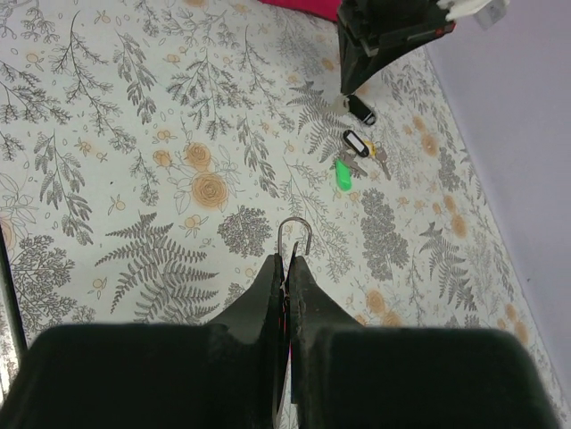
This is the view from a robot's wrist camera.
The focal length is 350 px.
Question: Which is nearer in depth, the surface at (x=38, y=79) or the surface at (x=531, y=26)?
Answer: The surface at (x=38, y=79).

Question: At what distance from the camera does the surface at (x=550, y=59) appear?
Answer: 55.2 cm.

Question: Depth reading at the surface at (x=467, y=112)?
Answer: 67.4 cm.

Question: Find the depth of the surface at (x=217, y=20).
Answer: 44.1 cm.

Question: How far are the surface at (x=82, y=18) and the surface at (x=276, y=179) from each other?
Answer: 26.1 cm.

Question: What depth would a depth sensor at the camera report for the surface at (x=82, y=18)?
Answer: 35.5 cm.

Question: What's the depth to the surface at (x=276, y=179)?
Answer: 42.2 cm.

